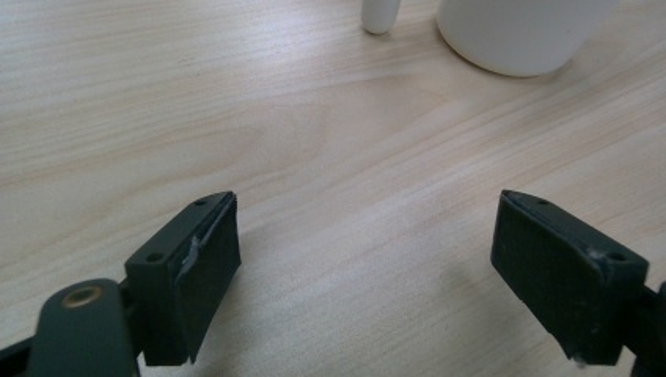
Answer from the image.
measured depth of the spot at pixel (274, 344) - 9.6 cm.
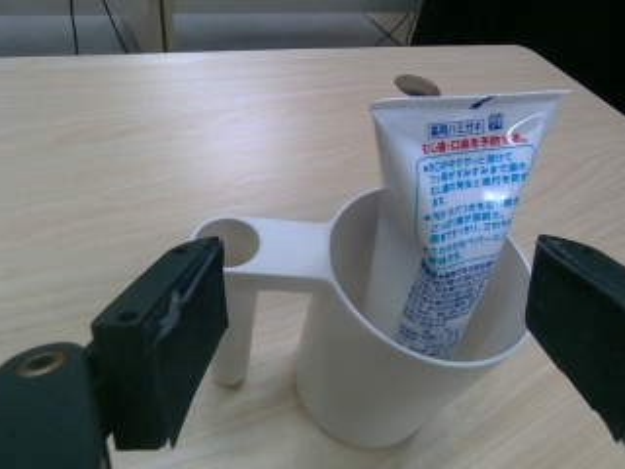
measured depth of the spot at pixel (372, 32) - 175.3 cm.
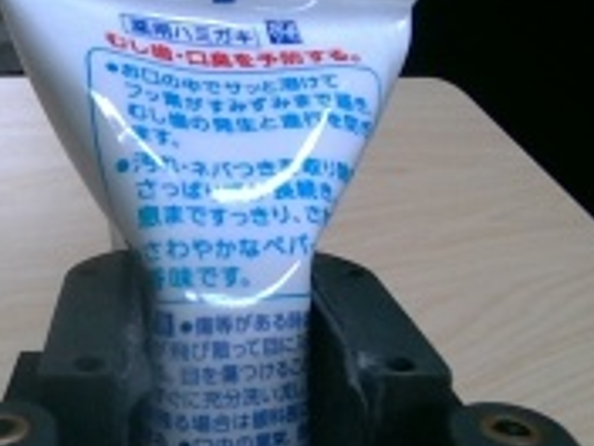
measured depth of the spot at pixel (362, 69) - 11.0 cm.
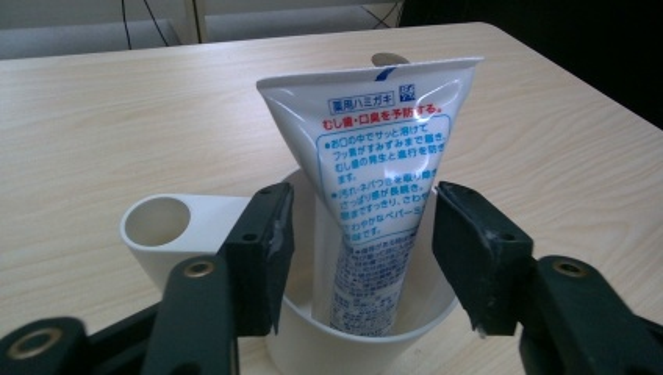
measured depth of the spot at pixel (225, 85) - 32.9 cm.
